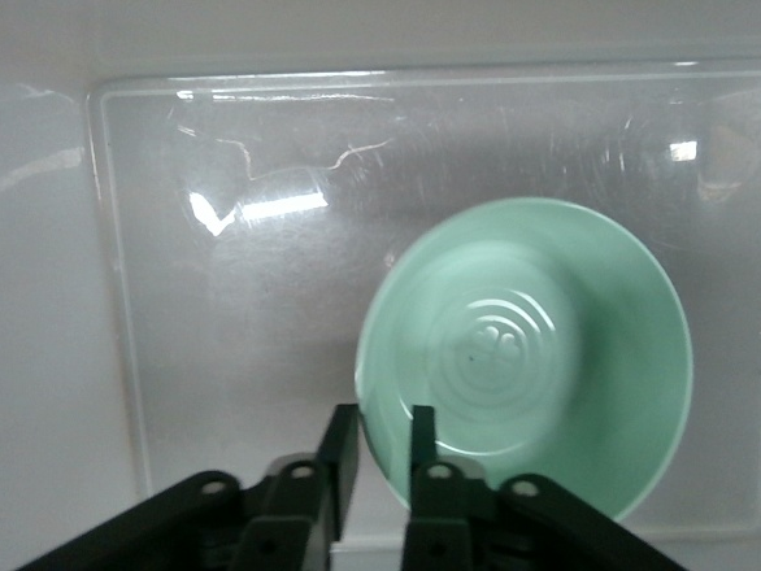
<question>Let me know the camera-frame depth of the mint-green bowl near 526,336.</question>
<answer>20.9 centimeters</answer>
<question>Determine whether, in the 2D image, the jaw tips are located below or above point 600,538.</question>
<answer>Above</answer>
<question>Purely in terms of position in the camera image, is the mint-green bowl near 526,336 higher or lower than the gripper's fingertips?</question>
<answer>Higher</answer>
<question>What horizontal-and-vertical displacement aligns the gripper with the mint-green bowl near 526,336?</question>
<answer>Right by 5.7 centimeters, up by 2.8 centimeters</answer>
